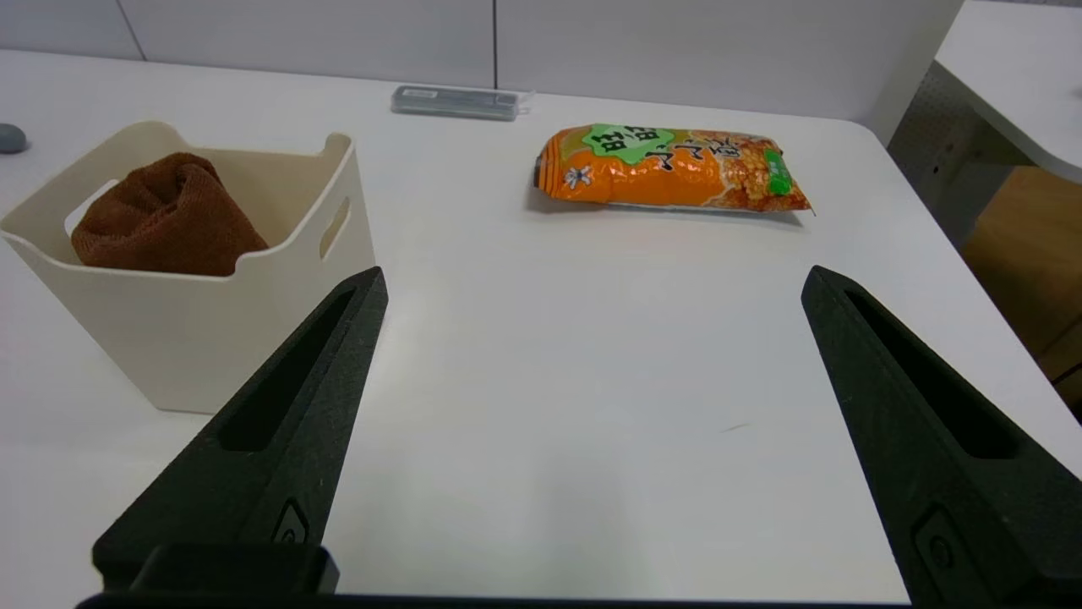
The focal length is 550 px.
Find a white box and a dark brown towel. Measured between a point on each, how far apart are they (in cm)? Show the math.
White box: at (189, 328), depth ≈ 23.5 cm
Dark brown towel: at (166, 225), depth ≈ 22.2 cm
Difference in the image plane ≈ 4.3 cm
Depth difference = 23.5 - 22.2 = 1.3 cm
Total distance = sqrt(difference in the image plane^2 + depth difference^2) = sqrt(4.3^2 + 1.3^2) = 4.5 cm
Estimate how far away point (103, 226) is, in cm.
23.6
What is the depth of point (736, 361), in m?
0.338
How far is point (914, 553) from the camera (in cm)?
7.9
